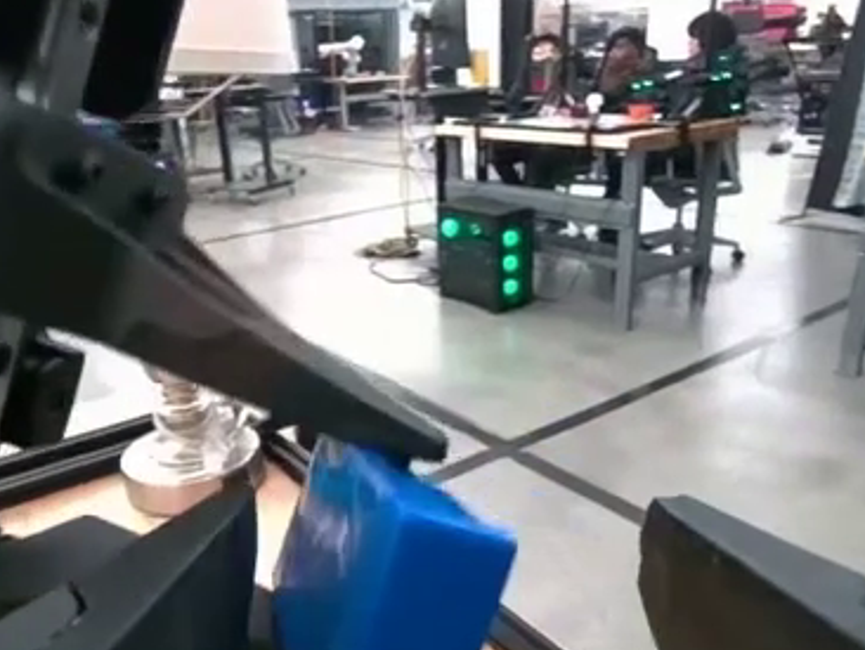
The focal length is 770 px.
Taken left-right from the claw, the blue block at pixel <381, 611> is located 0.010 m to the left.
